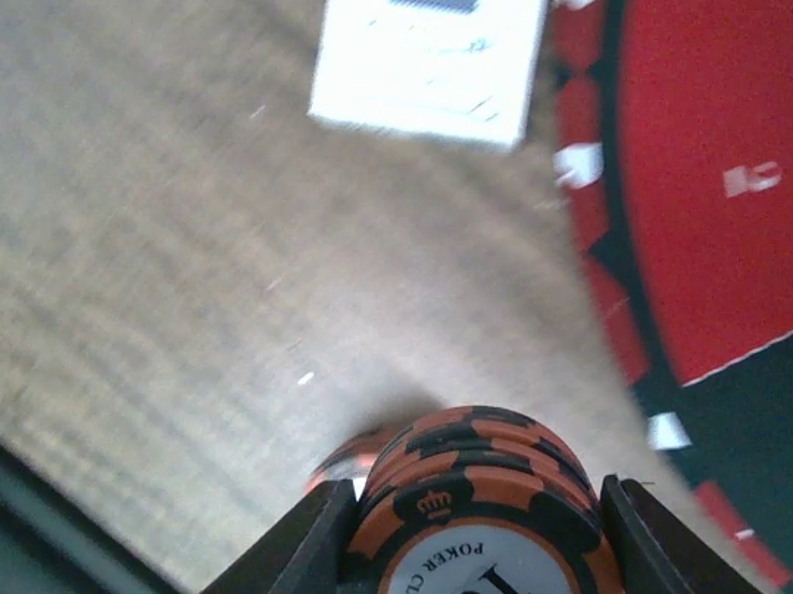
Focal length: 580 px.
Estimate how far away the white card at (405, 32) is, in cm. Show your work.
Physical size: about 6.5 cm
Endpoints: (325, 21), (536, 52)
Apparent size = sqrt((536 - 325)^2 + (52 - 21)^2) = 213 px
Depth = focal length * physical size / apparent size = 580 * 6.5 / 213 = 17.7 cm
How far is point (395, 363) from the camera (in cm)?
19.9
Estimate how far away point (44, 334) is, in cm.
20.6
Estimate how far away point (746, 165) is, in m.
0.187
